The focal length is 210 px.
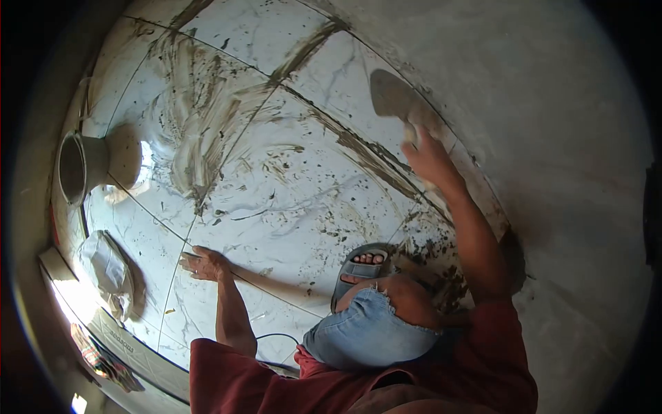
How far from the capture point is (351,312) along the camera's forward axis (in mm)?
273

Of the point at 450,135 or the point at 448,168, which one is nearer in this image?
the point at 448,168

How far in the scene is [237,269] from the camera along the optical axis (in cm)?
55.5

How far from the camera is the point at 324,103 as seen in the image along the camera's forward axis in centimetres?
47.9

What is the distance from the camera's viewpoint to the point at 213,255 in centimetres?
50.3

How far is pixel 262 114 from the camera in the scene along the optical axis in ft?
1.509

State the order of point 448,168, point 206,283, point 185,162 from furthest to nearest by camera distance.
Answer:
point 206,283, point 185,162, point 448,168

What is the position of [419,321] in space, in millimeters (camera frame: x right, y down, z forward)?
(93, 119, 206)

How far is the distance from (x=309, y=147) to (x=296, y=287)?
15.69 inches

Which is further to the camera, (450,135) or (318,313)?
(318,313)

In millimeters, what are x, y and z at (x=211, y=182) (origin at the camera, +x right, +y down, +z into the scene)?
(-327, -87, 479)

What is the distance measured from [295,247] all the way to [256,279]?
15.8 cm

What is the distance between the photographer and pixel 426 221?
626 millimetres

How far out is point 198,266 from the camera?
489 mm

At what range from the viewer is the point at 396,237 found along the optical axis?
0.620m

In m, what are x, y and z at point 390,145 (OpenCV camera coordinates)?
(0.145, -0.189, 0.537)

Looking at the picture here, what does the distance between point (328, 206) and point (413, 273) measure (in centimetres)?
36.5

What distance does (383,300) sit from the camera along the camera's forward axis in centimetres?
23.5

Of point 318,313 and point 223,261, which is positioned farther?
point 318,313

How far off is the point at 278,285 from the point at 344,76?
61.5 cm

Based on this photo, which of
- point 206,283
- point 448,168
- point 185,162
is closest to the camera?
point 448,168

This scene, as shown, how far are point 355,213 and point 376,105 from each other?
0.292m

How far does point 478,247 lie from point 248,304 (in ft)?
2.074
